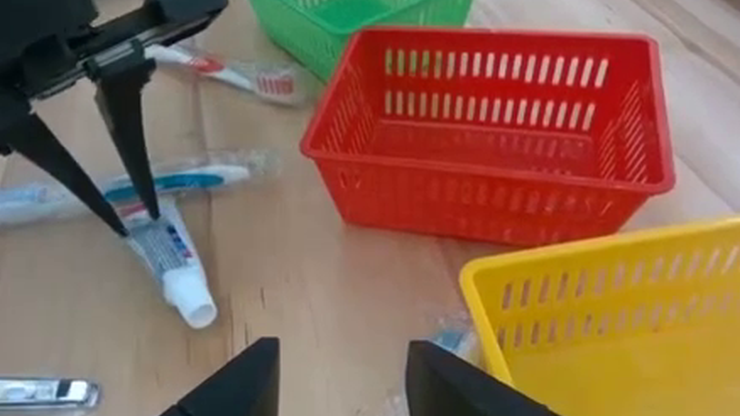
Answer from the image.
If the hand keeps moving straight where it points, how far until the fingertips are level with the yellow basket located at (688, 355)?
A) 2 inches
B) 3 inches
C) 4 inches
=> C
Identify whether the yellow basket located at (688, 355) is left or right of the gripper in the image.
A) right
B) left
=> A
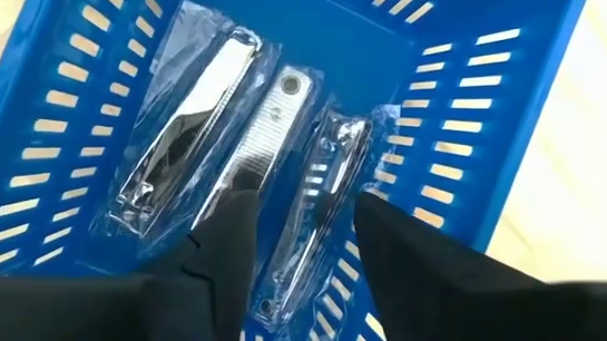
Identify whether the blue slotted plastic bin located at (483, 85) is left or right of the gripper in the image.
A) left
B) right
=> B
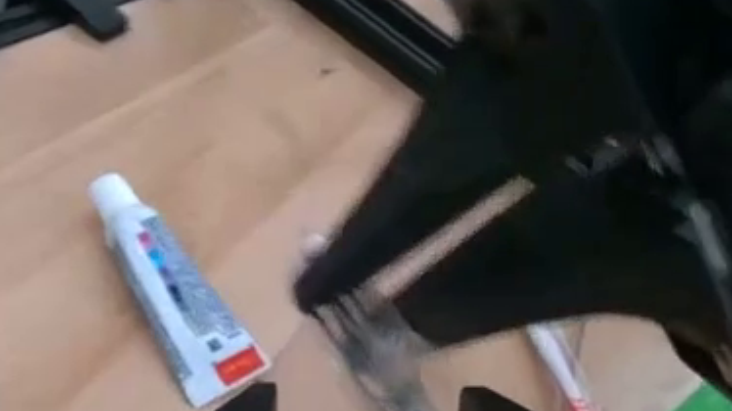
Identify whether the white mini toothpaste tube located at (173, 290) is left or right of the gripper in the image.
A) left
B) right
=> A
